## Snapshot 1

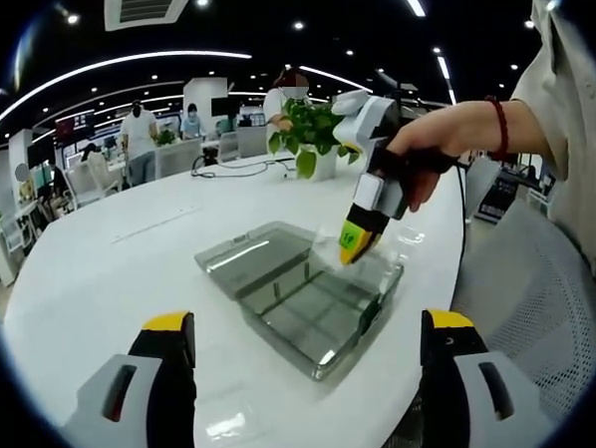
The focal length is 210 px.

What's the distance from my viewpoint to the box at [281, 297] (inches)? approx. 9.8 inches
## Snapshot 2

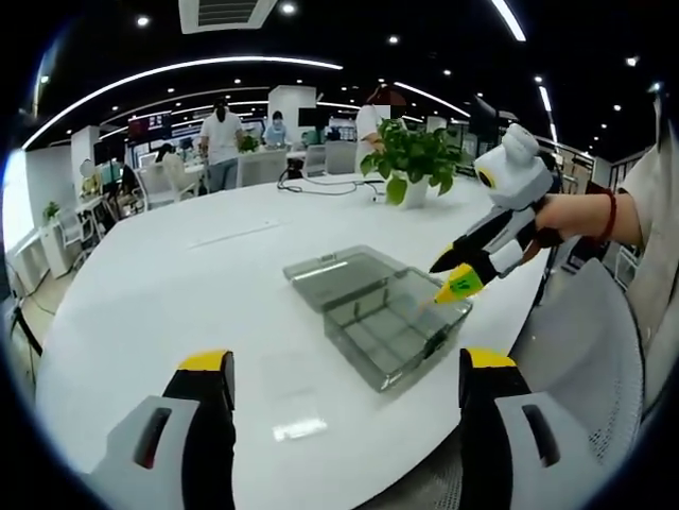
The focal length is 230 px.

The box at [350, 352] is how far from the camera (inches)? approx. 8.7 inches
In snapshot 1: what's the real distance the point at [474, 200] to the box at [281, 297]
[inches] approx. 48.4 inches
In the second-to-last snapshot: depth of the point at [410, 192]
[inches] approx. 8.2 inches
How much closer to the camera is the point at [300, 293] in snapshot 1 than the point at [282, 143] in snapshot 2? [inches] 127.9 inches
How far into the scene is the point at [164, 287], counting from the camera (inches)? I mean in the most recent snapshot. approx. 12.5 inches
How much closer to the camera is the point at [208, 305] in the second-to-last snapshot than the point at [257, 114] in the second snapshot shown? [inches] 181.3 inches
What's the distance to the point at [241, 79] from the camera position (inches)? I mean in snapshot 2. approx. 137.1 inches
